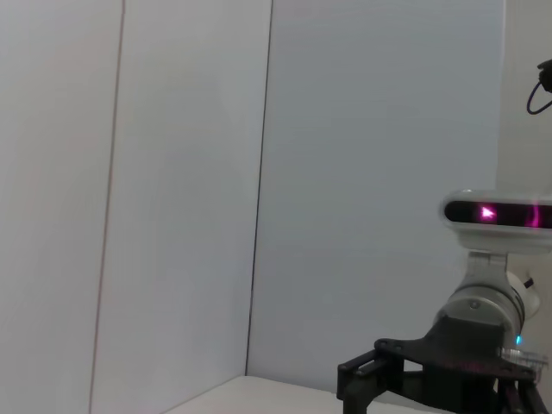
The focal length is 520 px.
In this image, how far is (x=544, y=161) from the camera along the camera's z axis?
1.448 m

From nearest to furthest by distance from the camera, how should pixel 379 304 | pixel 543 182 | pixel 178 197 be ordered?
1. pixel 178 197
2. pixel 379 304
3. pixel 543 182

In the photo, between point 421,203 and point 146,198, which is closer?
point 146,198

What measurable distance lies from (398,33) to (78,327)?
2.065 ft

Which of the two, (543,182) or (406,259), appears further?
(543,182)

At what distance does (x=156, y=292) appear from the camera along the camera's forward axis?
0.660 m

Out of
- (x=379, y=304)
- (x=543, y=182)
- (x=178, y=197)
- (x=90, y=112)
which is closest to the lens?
(x=90, y=112)

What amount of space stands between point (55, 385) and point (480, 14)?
75.3 cm

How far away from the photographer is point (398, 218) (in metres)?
0.820

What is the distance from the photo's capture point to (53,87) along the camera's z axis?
1.672ft

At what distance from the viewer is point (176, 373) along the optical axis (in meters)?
0.709

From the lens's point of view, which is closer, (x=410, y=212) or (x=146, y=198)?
(x=146, y=198)

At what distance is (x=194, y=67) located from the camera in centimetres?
71.9

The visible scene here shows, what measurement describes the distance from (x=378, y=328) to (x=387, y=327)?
15mm

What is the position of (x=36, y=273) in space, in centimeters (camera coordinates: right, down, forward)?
(-21.8, 6.0, 49.6)

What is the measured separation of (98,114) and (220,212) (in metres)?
0.270

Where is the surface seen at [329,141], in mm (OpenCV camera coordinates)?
(97, -110, 857)

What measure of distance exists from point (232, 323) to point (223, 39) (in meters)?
0.436

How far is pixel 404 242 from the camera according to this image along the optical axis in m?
0.816

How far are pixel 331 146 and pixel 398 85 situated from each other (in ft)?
0.456

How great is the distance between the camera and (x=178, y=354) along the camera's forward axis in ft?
2.322

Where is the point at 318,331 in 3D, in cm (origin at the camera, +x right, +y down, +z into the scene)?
(7.9, 19.9, 85.6)

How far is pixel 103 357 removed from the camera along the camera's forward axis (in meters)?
0.581
